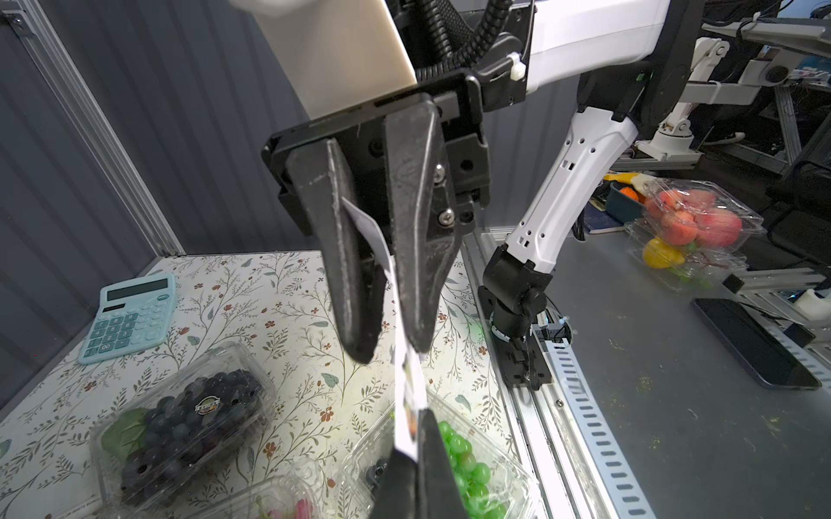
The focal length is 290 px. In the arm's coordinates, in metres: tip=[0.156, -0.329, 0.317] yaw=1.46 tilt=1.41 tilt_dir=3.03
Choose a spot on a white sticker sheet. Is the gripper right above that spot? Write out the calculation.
White sticker sheet: at (412, 405)
Going straight down, the gripper lands: below the image
Error right in the image: about 0.000 m
Error up in the image: about -0.005 m, after correcting for the viewing angle (in raw pixels, the point is above the landing spot)
Image right, in the arm's axes = (cos(yaw), sin(yaw)) = (cos(1.46), sin(1.46)) = (0.111, 0.994)
Image up, in the arm's axes = (-sin(yaw), cos(yaw)) = (-0.994, 0.111)
Move = error right * image right + error up * image up = 0.000 * (0.111, 0.994) + (-0.005) * (-0.994, 0.111) = (0.005, -0.001) m
Goal = tip + move = (0.156, -0.329) + (0.005, -0.001) = (0.161, -0.330) m
Length of the move = sqrt(0.005^2 + (-0.001)^2) = 0.005 m
Lined up (within 0.02 m)? 0.005 < 0.02, so yes
